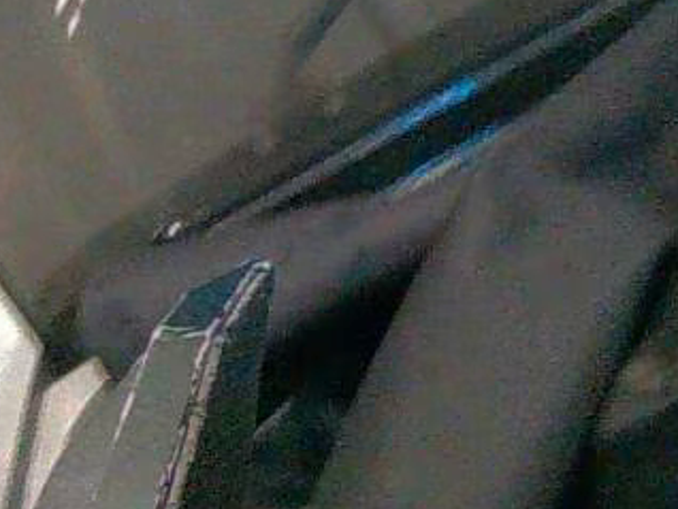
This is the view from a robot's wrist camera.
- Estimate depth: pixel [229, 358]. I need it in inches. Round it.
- Roughly 4 in from the viewpoint.
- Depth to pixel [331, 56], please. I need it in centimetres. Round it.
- 37 cm, roughly.
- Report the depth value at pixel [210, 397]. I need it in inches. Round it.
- Maybe 3 in.
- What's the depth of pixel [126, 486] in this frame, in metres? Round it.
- Roughly 0.07 m from the viewpoint.
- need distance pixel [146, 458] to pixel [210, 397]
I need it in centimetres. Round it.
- That's roughly 1 cm.
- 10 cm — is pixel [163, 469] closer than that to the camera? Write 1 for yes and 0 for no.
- 1
